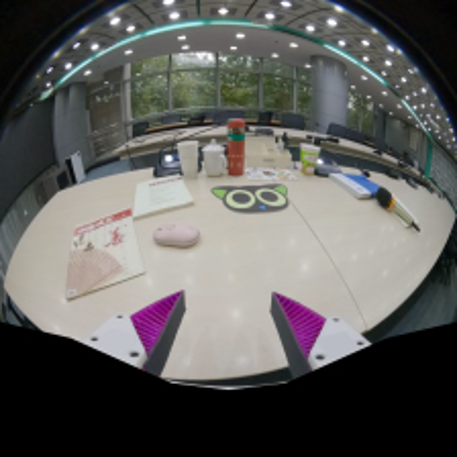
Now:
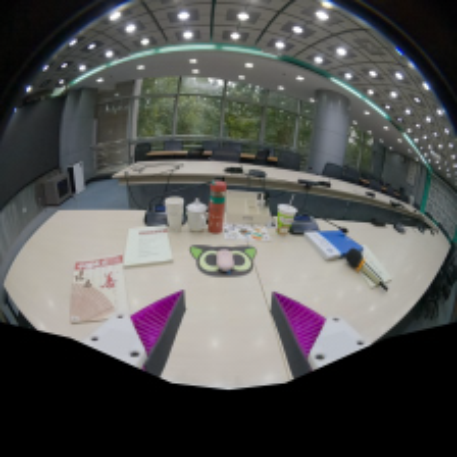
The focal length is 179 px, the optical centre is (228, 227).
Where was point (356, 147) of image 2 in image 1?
[355, 113]
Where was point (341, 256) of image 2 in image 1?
[371, 195]
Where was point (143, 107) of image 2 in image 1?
[135, 91]
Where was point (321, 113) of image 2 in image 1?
[318, 77]
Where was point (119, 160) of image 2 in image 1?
[117, 142]
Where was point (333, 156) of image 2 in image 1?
[336, 117]
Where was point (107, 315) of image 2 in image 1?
[112, 278]
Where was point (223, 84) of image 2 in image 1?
[214, 59]
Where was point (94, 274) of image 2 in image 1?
[97, 234]
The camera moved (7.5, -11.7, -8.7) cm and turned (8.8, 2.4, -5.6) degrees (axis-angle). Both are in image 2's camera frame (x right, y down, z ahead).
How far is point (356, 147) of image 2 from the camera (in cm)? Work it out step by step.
Same point in image 1: (355, 113)
Lens distortion: too large to triangulate
Depth: about 547.4 cm
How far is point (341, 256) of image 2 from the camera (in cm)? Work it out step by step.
Same point in image 1: (371, 195)
Lens distortion: too large to triangulate
Depth: about 68.3 cm
